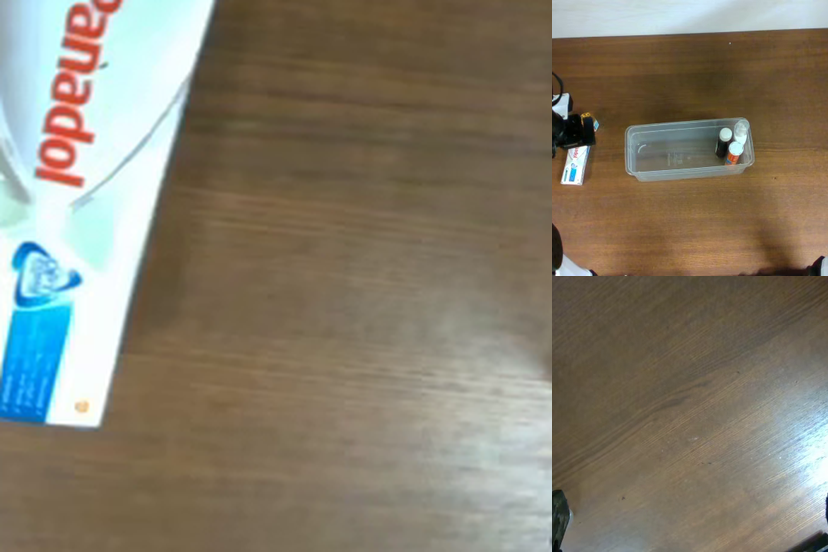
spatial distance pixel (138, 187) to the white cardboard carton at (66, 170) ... 0.017 m.
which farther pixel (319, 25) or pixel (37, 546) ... Pixel (37, 546).
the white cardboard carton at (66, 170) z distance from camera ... 0.176 m.
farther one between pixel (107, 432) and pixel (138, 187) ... Pixel (107, 432).
